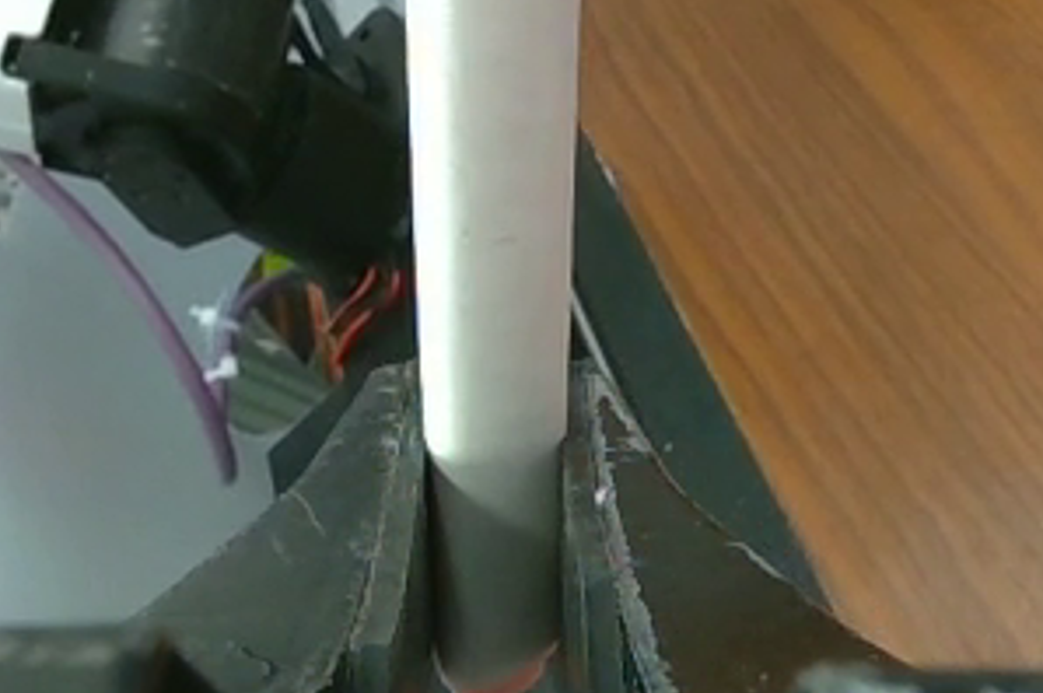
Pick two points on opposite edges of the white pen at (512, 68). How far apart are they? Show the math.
True size: about 1.2 cm
Endpoints: (411, 68), (575, 68)
Size in pixels = 575 - 411 = 164 px
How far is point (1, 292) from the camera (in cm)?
73.3
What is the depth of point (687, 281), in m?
0.404
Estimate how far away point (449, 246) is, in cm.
10.6
